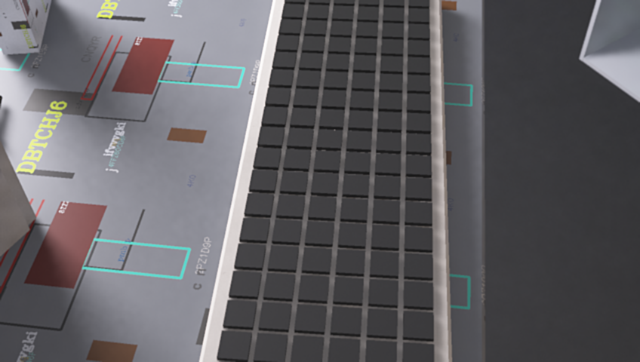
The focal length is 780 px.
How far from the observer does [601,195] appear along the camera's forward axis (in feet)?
4.771

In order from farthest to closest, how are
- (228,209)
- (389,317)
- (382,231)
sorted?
1. (228,209)
2. (382,231)
3. (389,317)

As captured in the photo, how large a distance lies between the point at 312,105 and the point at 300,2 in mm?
115

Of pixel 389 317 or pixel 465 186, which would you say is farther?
pixel 465 186

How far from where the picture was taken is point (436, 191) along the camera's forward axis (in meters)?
0.475

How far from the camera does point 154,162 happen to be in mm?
514

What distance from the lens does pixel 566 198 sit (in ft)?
4.760

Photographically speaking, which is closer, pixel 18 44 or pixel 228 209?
pixel 228 209

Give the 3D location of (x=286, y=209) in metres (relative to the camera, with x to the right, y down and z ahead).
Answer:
(-0.020, 0.017, 0.464)

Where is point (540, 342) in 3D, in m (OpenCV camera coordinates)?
(0.353, 0.260, 1.255)

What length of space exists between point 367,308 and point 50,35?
0.348 meters

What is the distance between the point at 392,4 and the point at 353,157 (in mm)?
163

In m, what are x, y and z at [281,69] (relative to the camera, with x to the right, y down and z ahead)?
(-0.027, -0.078, 0.547)

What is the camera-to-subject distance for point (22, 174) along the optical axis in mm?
510

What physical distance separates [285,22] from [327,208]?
18.2 cm

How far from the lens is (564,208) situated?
1436 millimetres

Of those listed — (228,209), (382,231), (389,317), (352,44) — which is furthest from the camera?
(352,44)

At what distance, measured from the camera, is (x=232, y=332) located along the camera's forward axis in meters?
0.410

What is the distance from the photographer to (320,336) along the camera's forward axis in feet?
1.348

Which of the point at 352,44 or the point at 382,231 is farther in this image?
the point at 352,44

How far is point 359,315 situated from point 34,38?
33.6 cm

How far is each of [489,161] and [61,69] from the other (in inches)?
42.29

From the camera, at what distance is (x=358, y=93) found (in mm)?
529
